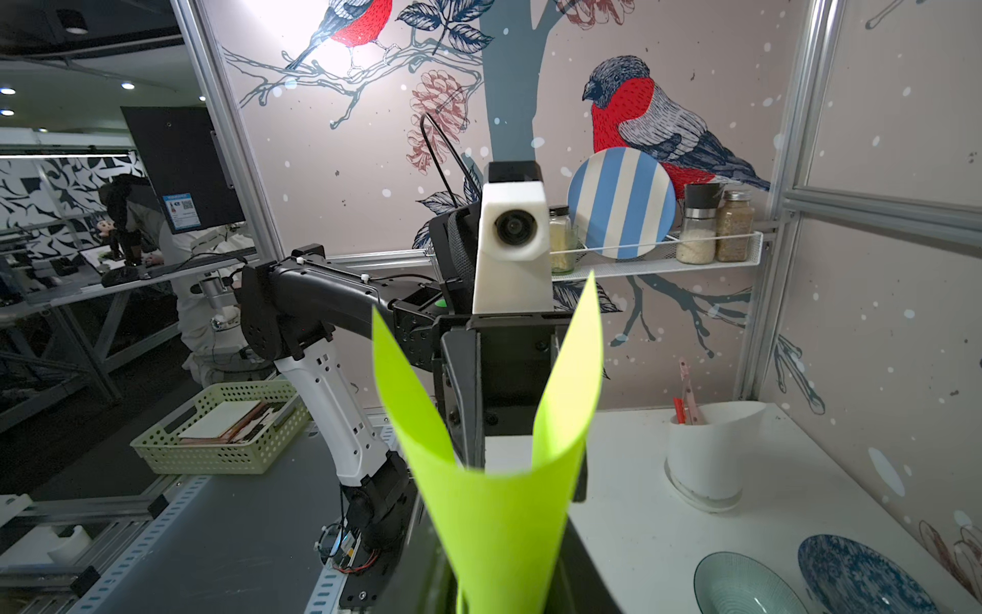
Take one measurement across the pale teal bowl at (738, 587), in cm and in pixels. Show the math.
True span ~ 10.2 cm
Edges: (694, 582), (784, 582)
Span in pixels = 784 - 694 = 90 px
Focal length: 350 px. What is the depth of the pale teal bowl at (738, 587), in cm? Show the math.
Depth = focal length * true span / span in pixels = 350 * 10.2 / 90 = 39.7 cm
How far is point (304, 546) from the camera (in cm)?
56.6
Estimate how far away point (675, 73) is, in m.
0.611
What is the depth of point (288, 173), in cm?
68.0
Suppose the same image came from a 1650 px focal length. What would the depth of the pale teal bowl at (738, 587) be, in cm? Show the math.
Depth = focal length * true span / span in pixels = 1650 * 10.2 / 90 = 187.0 cm
